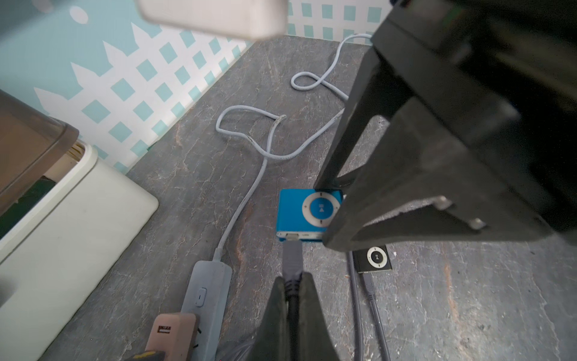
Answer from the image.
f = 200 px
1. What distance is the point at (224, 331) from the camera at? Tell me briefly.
9.5 in or so.
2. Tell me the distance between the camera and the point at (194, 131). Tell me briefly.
17.0 in or so.
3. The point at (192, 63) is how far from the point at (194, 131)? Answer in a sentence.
The distance is about 7.2 in.
